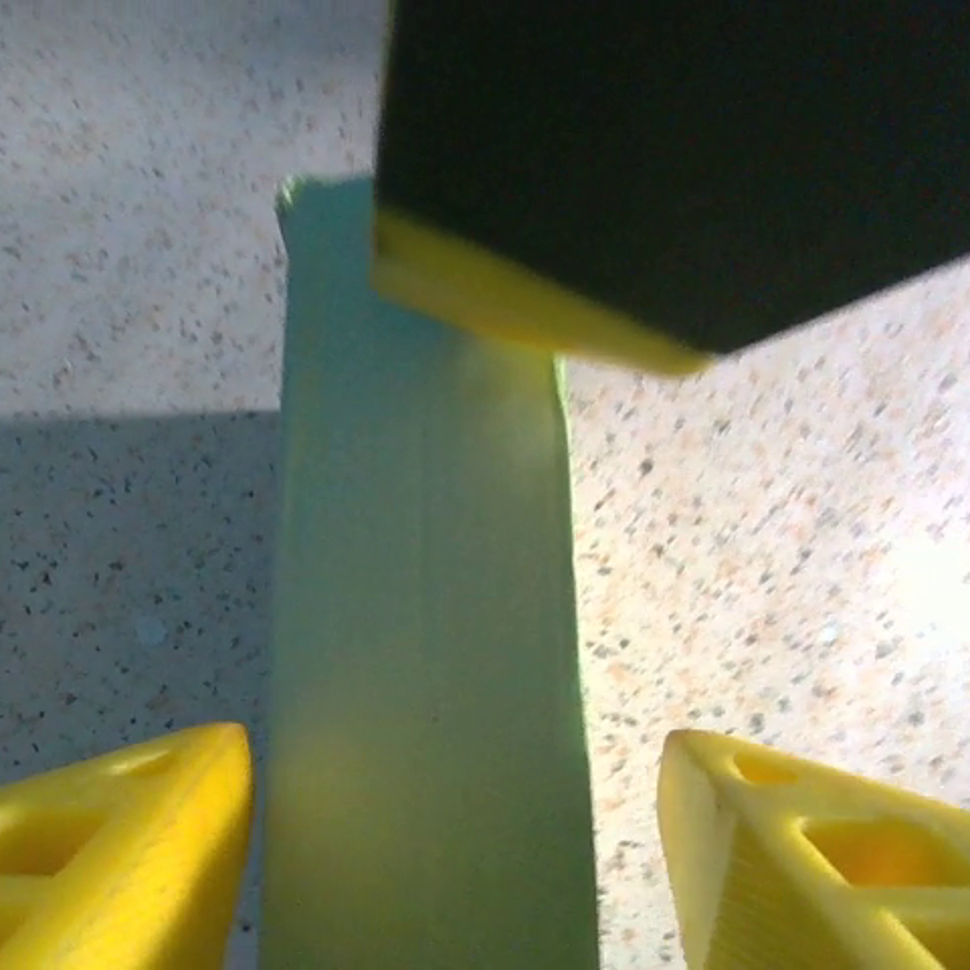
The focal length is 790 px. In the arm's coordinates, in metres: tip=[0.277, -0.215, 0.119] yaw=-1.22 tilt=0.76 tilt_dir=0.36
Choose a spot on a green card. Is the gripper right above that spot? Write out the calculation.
Green card: at (427, 823)
Going straight down, the gripper lands at: (453, 772)
Gap right in the picture ≈ -0.003 m
Gap up in the picture ≈ -0.005 m
Picture right, in the arm's axes = (cos(yaw), sin(yaw)) = (cos(-1.22), sin(-1.22)) = (0.344, -0.939)
Picture up, in the arm's axes = (-sin(yaw), cos(yaw)) = (0.939, 0.344)
Move = gap right * picture right + gap up * picture up = -0.003 * (0.344, -0.939) + (-0.005) * (0.939, 0.344) = (-0.006, 0.001) m
Goal = tip + move = (0.277, -0.215) + (-0.006, 0.001) = (0.271, -0.214) m
Distance to move = sqrt((-0.006)^2 + 0.001^2) = 0.006 m
Lined up (within 0.02 m)? 0.006 < 0.02, so yes
